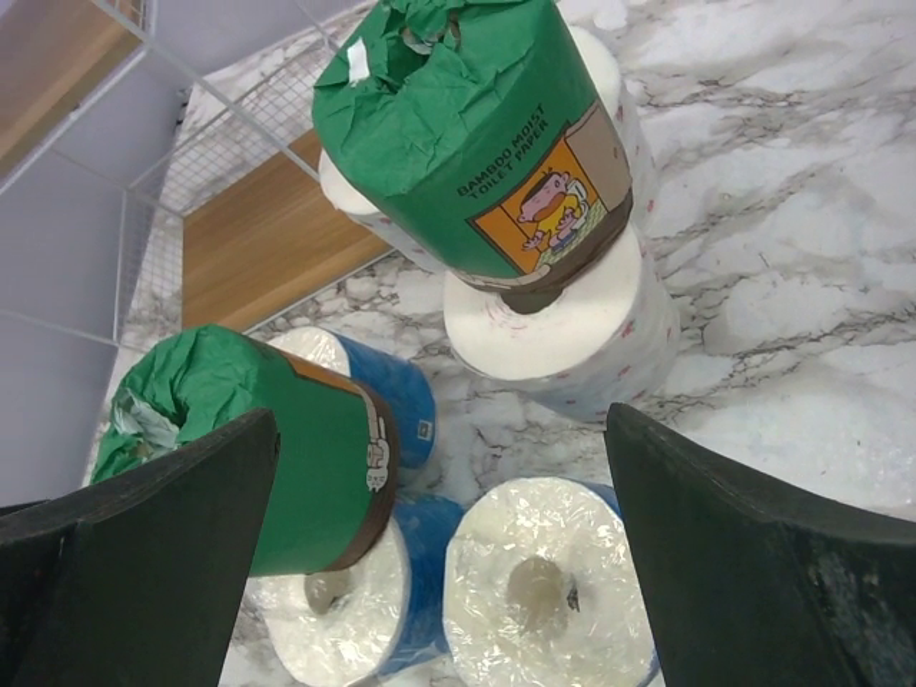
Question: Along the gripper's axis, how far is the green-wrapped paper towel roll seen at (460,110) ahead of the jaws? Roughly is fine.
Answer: Still 10 cm.

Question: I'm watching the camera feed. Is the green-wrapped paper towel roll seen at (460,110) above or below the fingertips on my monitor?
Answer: In the image, the green-wrapped paper towel roll seen at (460,110) is above the fingertips.

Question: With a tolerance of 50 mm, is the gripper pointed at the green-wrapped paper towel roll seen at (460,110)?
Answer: yep

